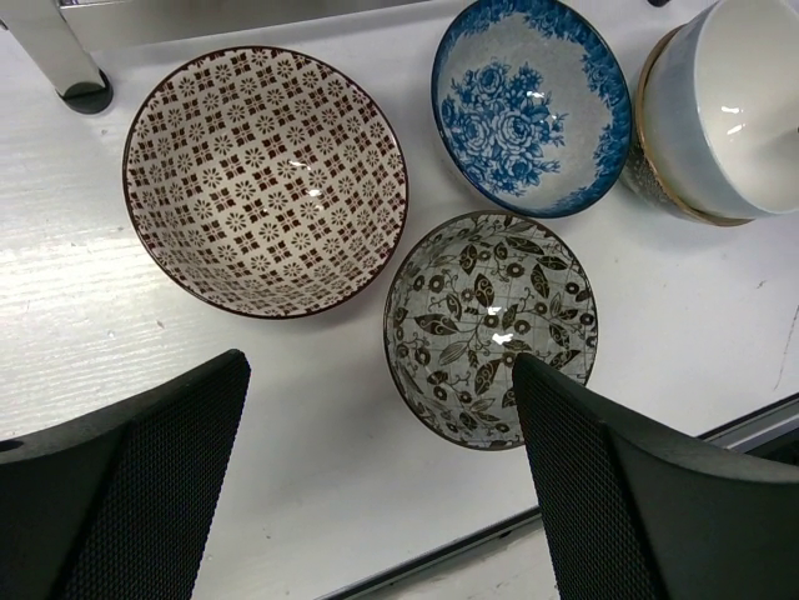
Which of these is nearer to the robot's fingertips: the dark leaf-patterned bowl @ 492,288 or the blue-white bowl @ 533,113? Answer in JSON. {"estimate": "dark leaf-patterned bowl"}
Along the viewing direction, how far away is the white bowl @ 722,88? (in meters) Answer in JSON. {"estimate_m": 0.297}
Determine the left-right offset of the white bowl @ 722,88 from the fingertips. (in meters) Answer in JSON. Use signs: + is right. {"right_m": 0.202}
